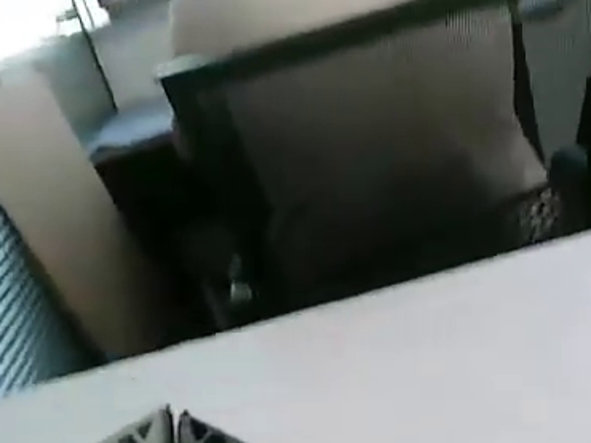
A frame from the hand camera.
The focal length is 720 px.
I'm trying to tell which is farther from the camera, the point at (540, 287) or the point at (574, 427). Use a full sentence. -> Out of the point at (540, 287) and the point at (574, 427), the one further from the camera is the point at (540, 287).
What's the camera's distance to the point at (577, 277), in inches? Use a full sentence. -> The scene depth at the point at (577, 277) is 15.4 inches.
Check if the point at (55, 168) is closer to camera than the point at (403, 421). True or false? -> False
camera to the point at (269, 413) distance pls
Measure in inches. Use a full sentence. -> From the lens, the point at (269, 413) is about 14.7 inches away.
Work out how far the point at (462, 376) is from the camera's viewpoint. Measure in inches. Use a full sentence. -> The photo places the point at (462, 376) at a depth of 14.0 inches.
